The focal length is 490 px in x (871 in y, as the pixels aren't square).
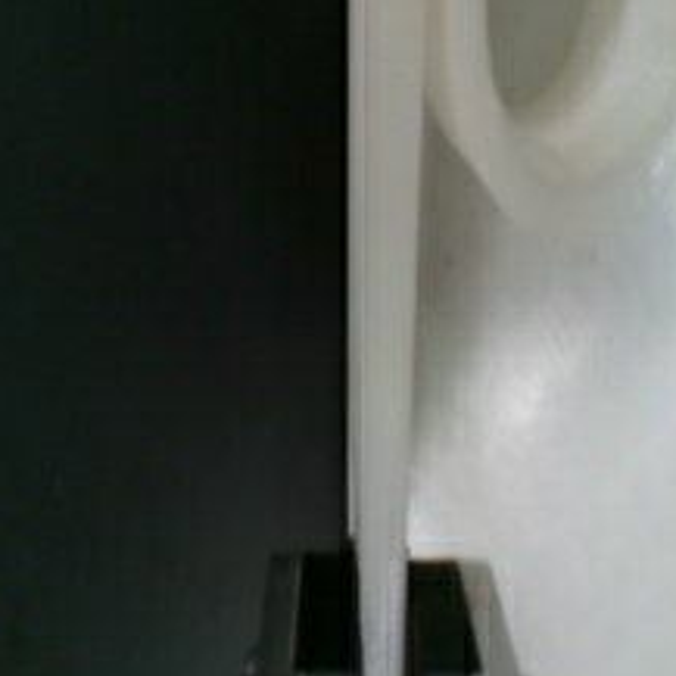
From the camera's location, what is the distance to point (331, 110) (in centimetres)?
9.1

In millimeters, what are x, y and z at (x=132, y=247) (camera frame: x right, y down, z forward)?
(-40, -10, 96)

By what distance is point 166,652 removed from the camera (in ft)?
0.38

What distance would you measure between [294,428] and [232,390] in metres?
0.01

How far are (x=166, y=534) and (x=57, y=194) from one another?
0.147 ft

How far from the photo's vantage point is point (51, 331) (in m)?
0.10

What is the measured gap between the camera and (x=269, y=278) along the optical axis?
0.320 feet

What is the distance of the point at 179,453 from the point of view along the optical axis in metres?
0.10

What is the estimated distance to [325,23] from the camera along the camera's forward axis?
3.46 inches

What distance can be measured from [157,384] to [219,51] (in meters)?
0.04

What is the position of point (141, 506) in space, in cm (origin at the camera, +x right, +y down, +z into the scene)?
(-4.2, 2.0, 10.8)

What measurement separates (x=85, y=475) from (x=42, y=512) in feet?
0.04

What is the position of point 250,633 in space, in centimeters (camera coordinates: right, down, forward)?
(-2.0, 3.9, 11.5)

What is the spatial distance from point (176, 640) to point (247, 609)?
1.7 cm

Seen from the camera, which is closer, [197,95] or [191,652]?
[197,95]

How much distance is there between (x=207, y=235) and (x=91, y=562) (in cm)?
5.1

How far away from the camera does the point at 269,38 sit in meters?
0.09

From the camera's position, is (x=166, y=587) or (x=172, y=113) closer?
(x=172, y=113)

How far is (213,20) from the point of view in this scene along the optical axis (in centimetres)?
8.8

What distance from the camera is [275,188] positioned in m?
0.09
